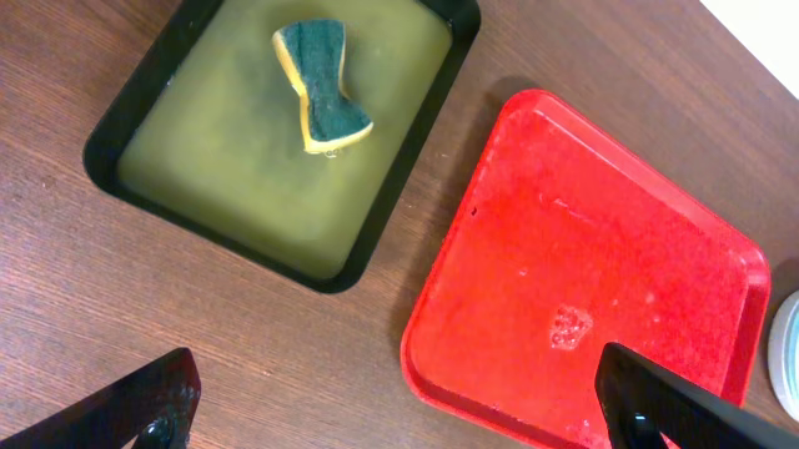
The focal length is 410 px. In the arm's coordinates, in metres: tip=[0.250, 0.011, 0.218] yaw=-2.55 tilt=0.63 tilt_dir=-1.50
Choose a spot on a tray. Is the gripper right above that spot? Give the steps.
Tray: pixel (589, 260)
Going straight down, the gripper lands at: (296, 291)
Error right in the image ≈ 0.288 m
Error up in the image ≈ 0.026 m
Image right, in the arm's axes = (cos(yaw), sin(yaw)) = (cos(-2.55), sin(-2.55)) = (-0.830, -0.558)
Image up, in the arm's axes = (-sin(yaw), cos(yaw)) = (0.558, -0.830)
Move = error right × image right + error up × image up = 0.288 × (-0.830, -0.558) + 0.026 × (0.558, -0.830) = (-0.225, -0.182) m
Target = tip + move = (0.250, 0.011) + (-0.225, -0.182) = (0.025, -0.171) m
Distance to move = √((-0.225)² + (-0.182)²) = 0.289 m
Lined up (within 0.02 m)? 0.289 ≥ 0.02, so no
